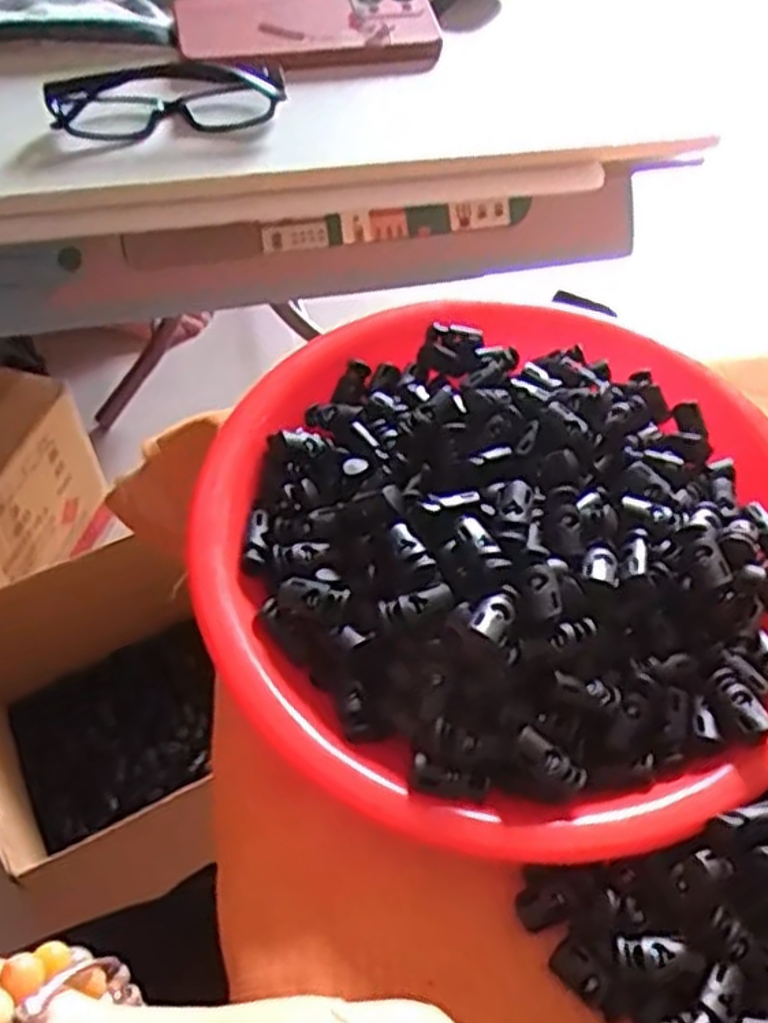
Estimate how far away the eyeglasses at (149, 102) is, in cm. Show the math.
Opposite edges: (49, 115), (284, 89)
Actual size ≈ 14.1 cm
Size in pixels = √((284 - 49)² + (115 - 89)²) = 236 px
Focal length ≈ 900 px
Distance = focal length × actual size / size in pixels = 900 × 14.1 / 236 = 53.8 cm
